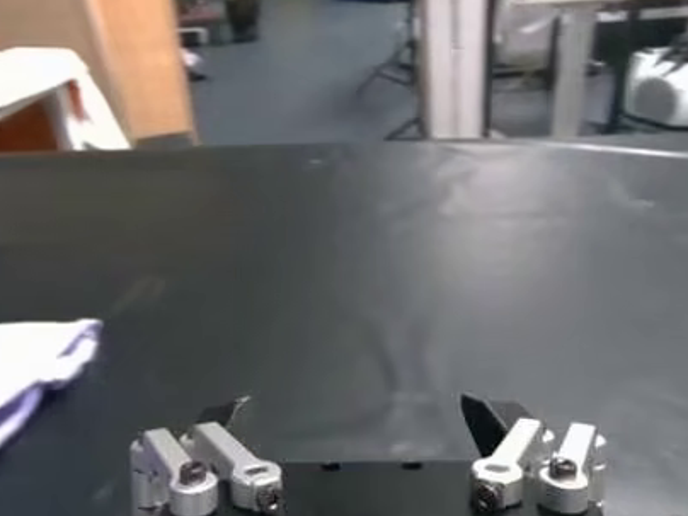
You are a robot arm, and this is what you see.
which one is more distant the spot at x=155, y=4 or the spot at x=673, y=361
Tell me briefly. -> The spot at x=155, y=4.
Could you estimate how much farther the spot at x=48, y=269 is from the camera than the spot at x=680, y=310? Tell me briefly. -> Close to 3.5 inches.
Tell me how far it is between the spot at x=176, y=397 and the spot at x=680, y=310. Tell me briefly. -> Close to 10.9 inches.
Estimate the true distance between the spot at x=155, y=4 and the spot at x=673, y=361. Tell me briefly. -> I get 102.7 inches.
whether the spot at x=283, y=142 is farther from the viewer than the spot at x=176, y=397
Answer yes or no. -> yes
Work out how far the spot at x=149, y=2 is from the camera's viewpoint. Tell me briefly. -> 94.4 inches.
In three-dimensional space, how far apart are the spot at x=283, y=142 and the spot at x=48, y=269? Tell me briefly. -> Best guess: 91.7 inches.
